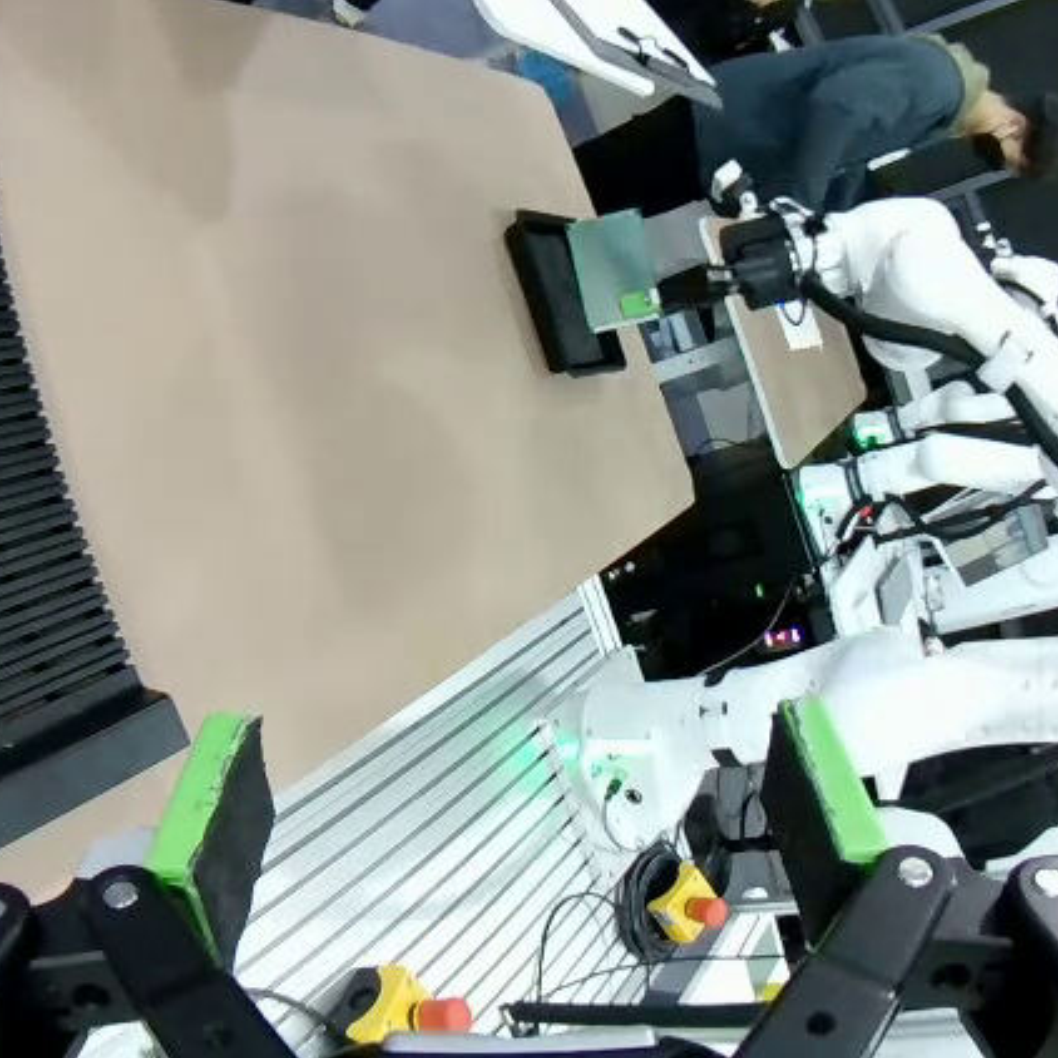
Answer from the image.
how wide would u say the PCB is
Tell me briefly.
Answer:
Maybe 0.081 m.
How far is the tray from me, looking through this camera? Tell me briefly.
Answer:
Looks like 0.940 m.
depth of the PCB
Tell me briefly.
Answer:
0.960 m.
